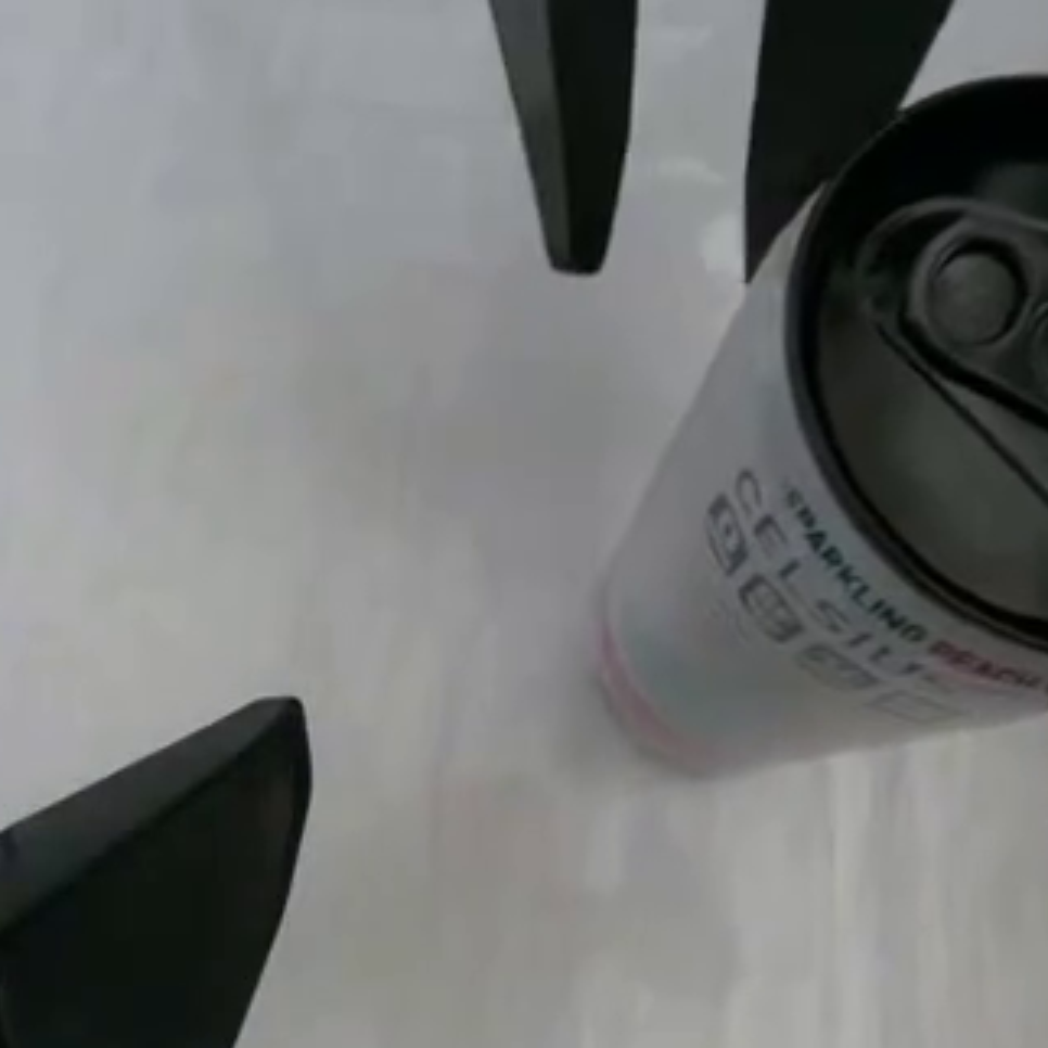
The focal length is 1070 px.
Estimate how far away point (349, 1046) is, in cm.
21.3
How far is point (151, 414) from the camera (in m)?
0.240
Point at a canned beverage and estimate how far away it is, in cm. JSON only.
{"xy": [1017, 483], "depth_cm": 9.3}
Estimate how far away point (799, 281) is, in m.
0.096
